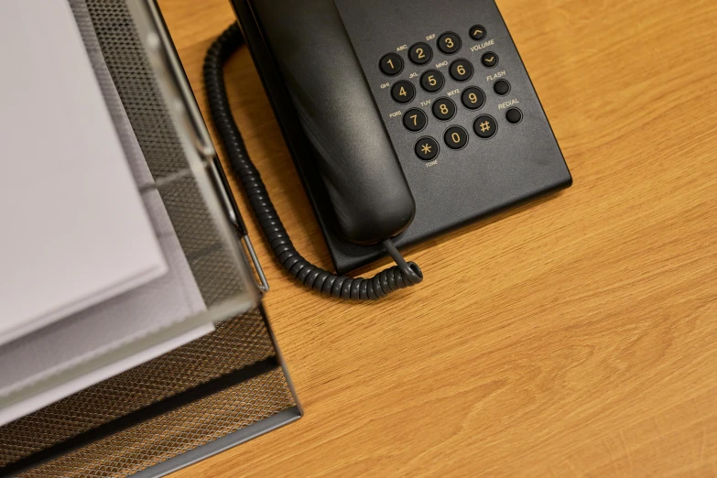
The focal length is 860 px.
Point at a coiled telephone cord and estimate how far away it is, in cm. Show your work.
Location: (267, 208)
Opposite edges: (204, 59), (361, 298)
Apparent span = √((361 − 204)² + (298 − 59)²) = 286 px
Real span ≈ 16.8 cm
Depth = focal length × real span ÷ apparent span = 860 × 16.8 ÷ 286 = 50.5 cm
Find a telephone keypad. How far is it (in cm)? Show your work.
Location: (445, 103)
Opposite edges: (408, 48), (489, 137)
Apparent span = √((489 − 408)² + (137 − 48)²) = 120 px
Real span ≈ 7.1 cm
Depth = focal length × real span ÷ apparent span = 860 × 7.1 ÷ 120 = 50.9 cm
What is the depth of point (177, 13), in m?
0.542
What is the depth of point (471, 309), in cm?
50.6
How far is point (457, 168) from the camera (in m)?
0.501
